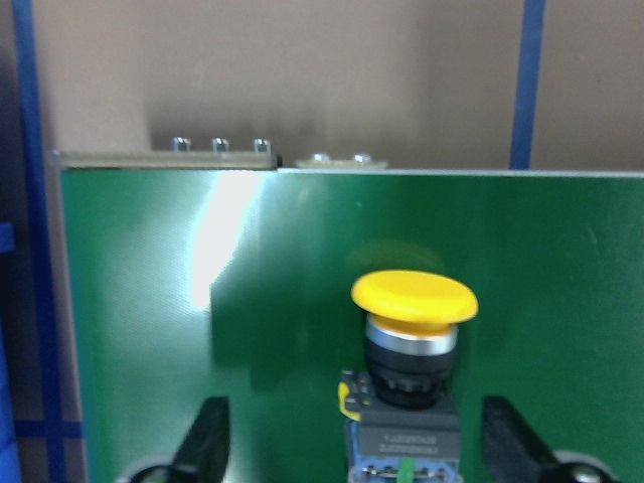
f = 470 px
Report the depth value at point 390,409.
around 16 cm
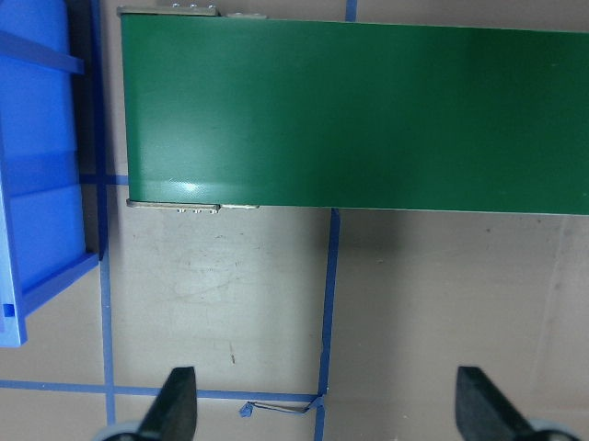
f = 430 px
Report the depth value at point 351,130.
around 36 cm
